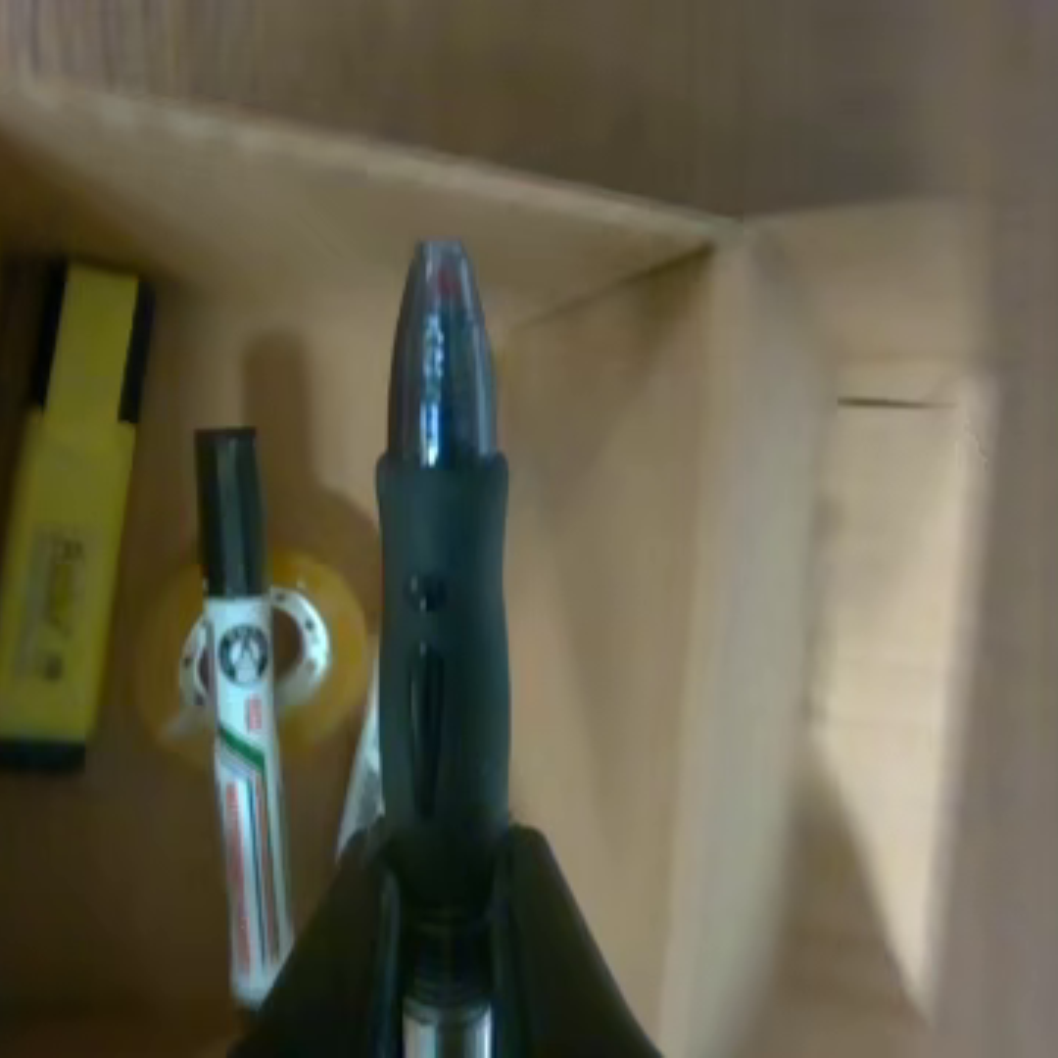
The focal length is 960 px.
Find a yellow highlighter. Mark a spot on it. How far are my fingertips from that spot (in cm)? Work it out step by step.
Where the fingertips would meet: pixel (450, 876), depth: about 9.5 cm
Yellow highlighter: pixel (45, 656), depth: about 21.5 cm
Ahead = object depth - fingertip depth = 21.5 - 9.5 = 12.0 cm
Right of the fingertips: about -9.2 cm
Down from the fingertips: about -0.5 cm
Distance = sqrt(ahead^2 + right^2 + down^2) = sqrt(12.0^2 + (-9.2)^2 + (-0.5)^2) = 15.1 cm
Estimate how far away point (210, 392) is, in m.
0.24
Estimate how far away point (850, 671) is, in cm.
31.6
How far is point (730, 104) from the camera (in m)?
0.29
